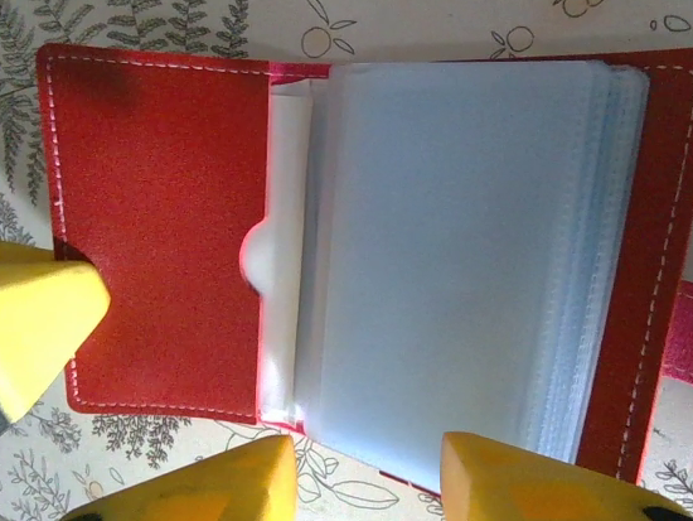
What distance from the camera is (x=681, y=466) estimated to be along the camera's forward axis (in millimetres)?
107

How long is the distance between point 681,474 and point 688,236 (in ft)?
0.182

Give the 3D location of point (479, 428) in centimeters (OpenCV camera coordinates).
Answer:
(3.0, 3.8, 11.0)

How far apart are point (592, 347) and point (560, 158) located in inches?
1.60

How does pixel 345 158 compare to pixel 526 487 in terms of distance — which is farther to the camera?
pixel 345 158

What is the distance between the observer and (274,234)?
0.133 meters

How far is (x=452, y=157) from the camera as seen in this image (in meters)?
0.105

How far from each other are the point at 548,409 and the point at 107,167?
0.407ft

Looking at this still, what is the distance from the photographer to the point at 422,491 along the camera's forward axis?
0.433 ft

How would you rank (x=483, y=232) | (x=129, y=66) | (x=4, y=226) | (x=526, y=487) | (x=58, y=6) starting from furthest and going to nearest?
1. (x=4, y=226)
2. (x=58, y=6)
3. (x=129, y=66)
4. (x=483, y=232)
5. (x=526, y=487)

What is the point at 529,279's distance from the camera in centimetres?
10.1

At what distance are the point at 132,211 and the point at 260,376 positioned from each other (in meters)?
0.057

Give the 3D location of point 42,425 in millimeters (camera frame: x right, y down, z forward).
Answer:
(-122, 66, 198)

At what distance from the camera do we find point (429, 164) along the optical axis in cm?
10.7

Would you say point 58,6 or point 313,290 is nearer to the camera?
point 313,290

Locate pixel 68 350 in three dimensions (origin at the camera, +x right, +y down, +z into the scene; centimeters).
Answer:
(-7.3, 2.4, 13.0)

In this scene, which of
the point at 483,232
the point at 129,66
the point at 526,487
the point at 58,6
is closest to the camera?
the point at 526,487

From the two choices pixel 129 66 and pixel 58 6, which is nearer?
pixel 129 66

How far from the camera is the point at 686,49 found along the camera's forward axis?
0.095 m

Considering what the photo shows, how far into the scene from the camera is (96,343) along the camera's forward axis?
14.1cm

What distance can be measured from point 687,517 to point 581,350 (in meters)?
0.046

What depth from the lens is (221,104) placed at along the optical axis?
128 mm

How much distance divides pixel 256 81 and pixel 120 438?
0.449ft
